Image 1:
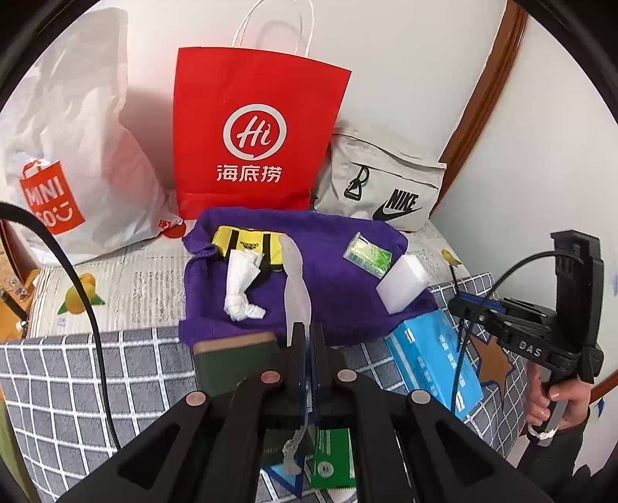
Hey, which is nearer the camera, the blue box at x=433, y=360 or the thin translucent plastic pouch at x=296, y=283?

The thin translucent plastic pouch.

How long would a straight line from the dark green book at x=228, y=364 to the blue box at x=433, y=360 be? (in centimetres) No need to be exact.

23 cm.

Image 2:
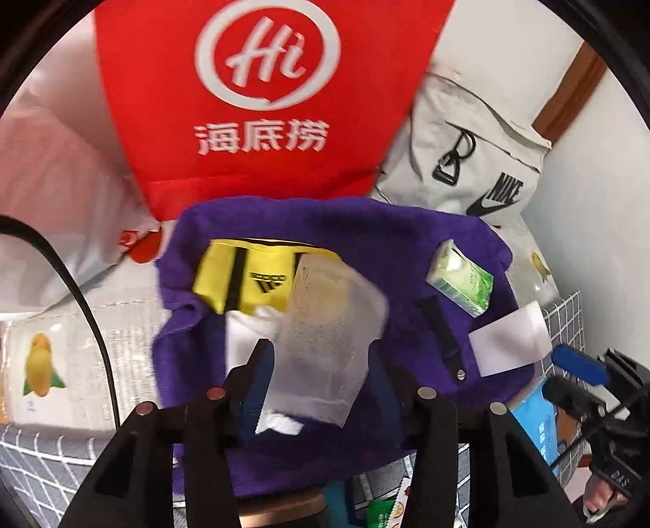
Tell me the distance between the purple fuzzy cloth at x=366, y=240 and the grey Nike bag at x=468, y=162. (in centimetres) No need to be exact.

15 cm.

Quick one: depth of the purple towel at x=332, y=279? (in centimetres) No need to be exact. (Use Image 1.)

35 cm.

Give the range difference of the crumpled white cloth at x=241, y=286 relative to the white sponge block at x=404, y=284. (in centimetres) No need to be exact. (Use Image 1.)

-4 cm.

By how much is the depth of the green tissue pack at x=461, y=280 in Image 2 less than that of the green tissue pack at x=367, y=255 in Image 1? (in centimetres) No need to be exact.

15 cm.

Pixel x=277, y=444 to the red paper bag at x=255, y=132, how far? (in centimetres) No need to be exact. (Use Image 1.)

35 cm.

